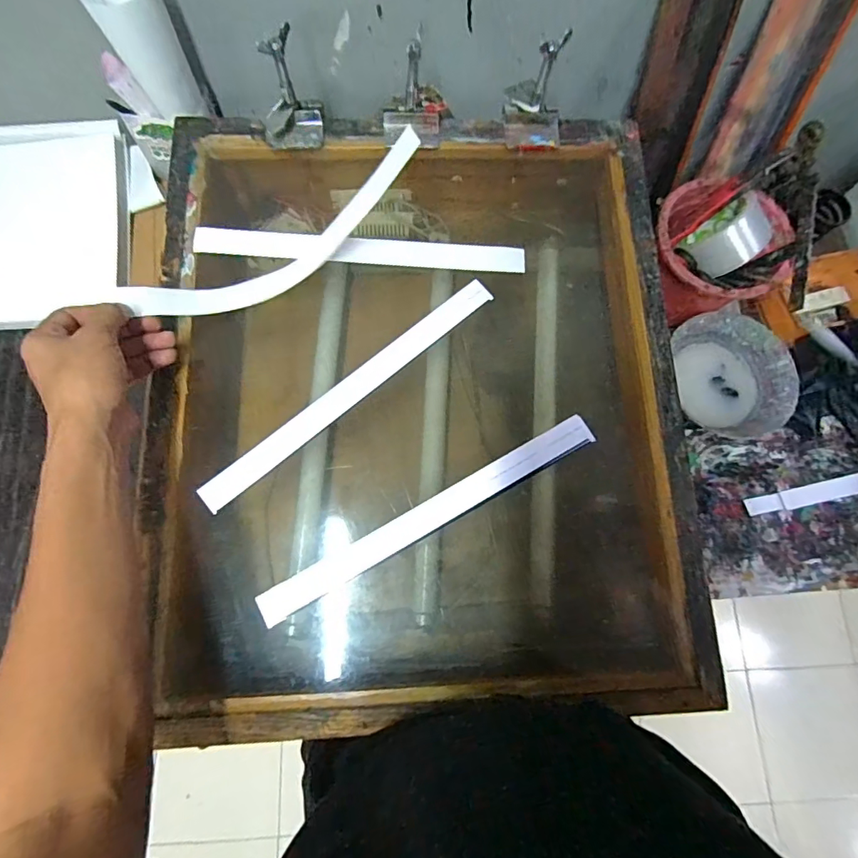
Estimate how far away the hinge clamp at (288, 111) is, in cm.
47.5
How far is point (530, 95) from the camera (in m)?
0.469
